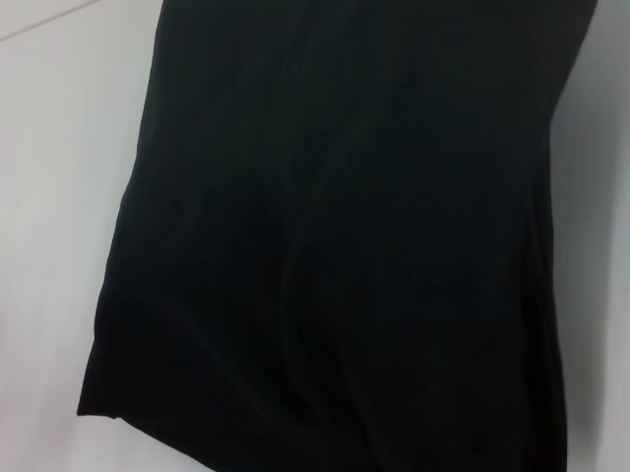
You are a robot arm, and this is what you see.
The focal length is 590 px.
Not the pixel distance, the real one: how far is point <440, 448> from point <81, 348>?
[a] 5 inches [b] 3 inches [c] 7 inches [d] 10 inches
[d]
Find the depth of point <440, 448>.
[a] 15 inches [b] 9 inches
[b]
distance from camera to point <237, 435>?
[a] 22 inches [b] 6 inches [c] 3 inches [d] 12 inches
[d]
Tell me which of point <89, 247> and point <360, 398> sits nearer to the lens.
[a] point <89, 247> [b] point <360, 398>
[b]
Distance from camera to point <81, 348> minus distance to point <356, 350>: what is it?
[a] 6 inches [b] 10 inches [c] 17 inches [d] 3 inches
[a]
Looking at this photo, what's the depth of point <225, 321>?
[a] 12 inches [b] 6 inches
[a]
